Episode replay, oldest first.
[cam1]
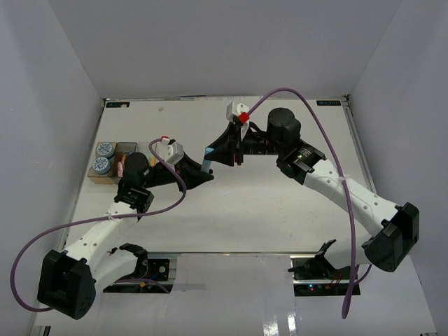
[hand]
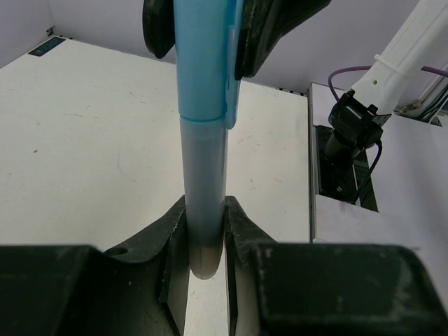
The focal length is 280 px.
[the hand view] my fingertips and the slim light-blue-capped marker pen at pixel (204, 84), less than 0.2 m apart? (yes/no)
yes

